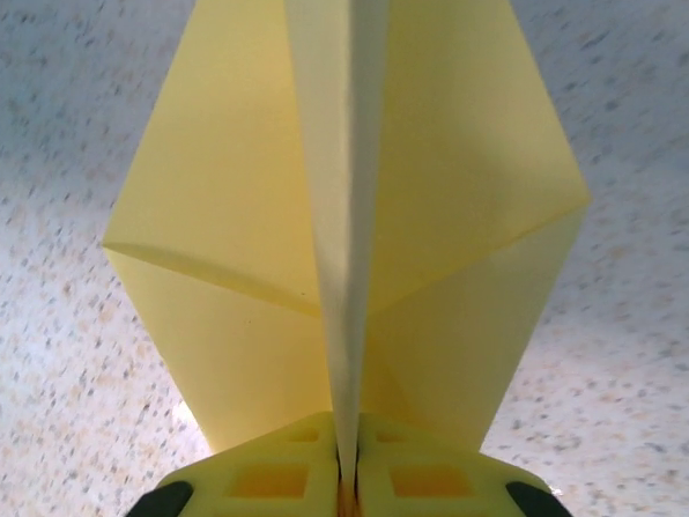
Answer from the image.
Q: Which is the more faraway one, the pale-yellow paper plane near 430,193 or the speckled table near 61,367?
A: I'd go with the speckled table.
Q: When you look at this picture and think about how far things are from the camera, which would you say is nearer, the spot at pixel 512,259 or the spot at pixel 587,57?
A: Looks like the spot at pixel 512,259.
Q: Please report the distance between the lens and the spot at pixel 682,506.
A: I'd estimate 14.1 centimetres.
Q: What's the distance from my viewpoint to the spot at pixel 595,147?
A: The camera is 14.1 centimetres from the spot at pixel 595,147.
